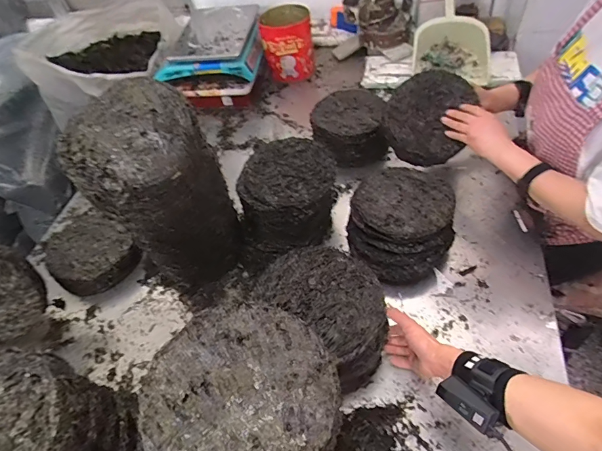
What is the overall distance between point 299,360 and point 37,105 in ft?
5.789

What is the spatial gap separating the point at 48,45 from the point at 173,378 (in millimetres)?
1772

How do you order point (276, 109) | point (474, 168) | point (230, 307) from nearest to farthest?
point (230, 307)
point (474, 168)
point (276, 109)

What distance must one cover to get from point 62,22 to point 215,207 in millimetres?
1485

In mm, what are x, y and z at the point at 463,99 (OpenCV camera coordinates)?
(364, -281, 869)

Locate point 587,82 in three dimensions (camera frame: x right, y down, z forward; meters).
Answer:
(0.514, -0.258, 0.698)

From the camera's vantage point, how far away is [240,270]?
0.878m

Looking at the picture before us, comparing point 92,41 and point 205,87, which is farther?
point 92,41

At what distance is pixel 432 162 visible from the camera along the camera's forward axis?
906mm

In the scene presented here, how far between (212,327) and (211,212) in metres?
0.325

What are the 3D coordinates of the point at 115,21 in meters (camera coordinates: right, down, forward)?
(-0.795, -0.876, 1.671)

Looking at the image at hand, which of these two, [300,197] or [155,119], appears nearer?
[155,119]

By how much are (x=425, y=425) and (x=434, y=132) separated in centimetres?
60.3

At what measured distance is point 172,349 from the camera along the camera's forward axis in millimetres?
433

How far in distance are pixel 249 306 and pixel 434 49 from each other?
3.687 ft

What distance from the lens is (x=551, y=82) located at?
2.505 ft

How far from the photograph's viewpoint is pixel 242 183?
845 millimetres

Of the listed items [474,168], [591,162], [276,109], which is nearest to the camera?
[591,162]

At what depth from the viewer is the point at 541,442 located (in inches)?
17.35

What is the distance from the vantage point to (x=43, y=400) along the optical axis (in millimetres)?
390

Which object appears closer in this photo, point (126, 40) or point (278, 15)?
point (278, 15)

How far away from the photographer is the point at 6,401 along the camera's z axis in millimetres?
400

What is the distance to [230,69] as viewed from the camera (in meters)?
1.219
